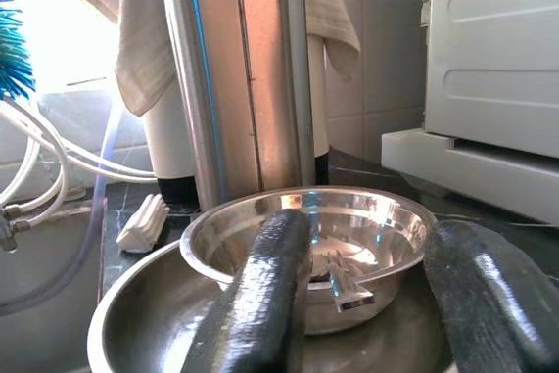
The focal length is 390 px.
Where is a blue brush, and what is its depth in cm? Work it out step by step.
Location: (16, 70)
Edge pixels: (17, 10), (17, 96)
Size in the image = 96 - 10 = 86 px
Real size ≈ 7.2 cm
Distance = focal length * real size / size in the image = 390 * 7.2 / 86 = 32.7 cm
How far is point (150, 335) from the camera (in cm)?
21.1
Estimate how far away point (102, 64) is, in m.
0.50
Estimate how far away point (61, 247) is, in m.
0.46
